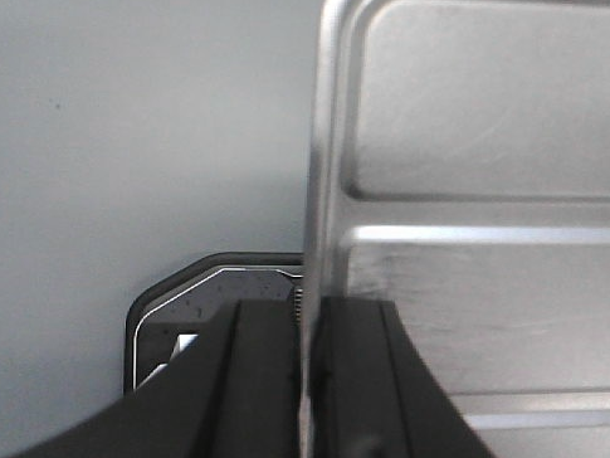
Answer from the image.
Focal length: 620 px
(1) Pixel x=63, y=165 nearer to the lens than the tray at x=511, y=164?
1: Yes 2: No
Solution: 2: No
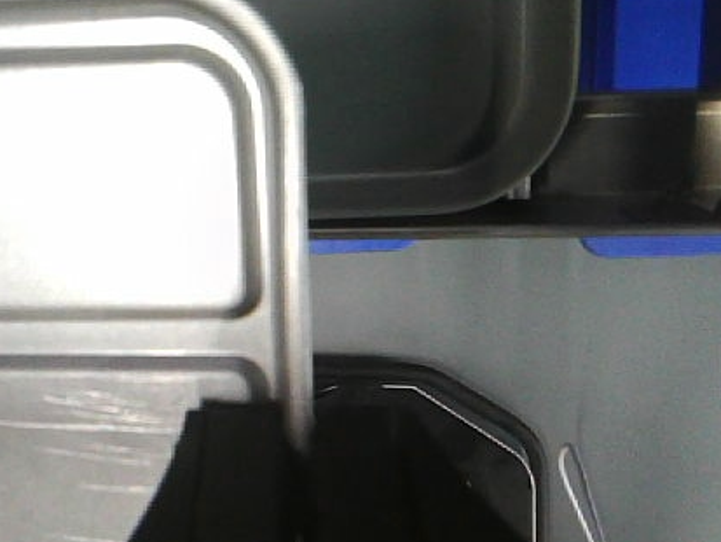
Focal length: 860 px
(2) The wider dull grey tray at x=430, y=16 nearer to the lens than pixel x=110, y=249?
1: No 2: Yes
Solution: 1: No
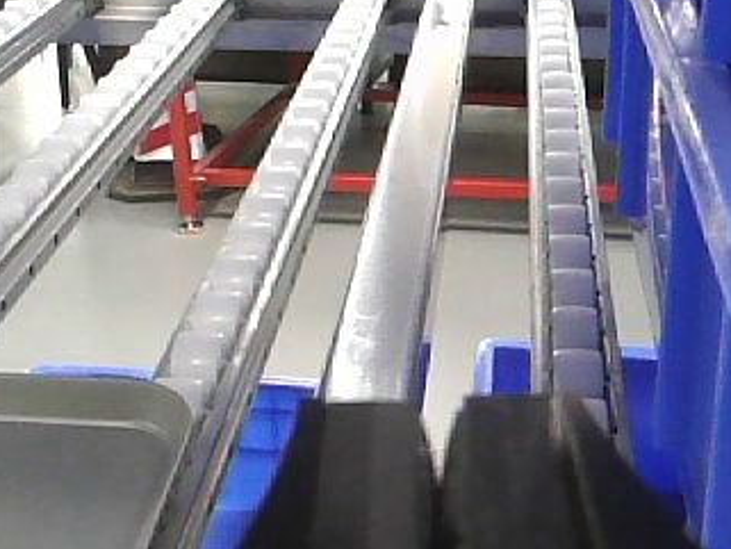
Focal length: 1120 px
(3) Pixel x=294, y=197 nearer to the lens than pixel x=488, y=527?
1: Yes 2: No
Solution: 2: No
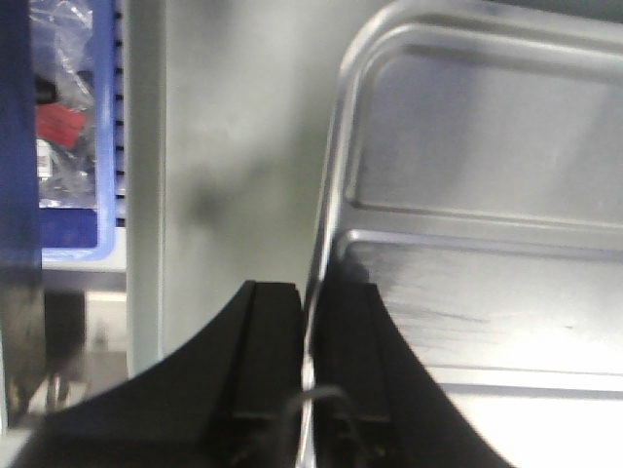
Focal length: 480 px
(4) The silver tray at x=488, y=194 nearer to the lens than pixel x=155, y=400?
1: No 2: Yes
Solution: 1: No
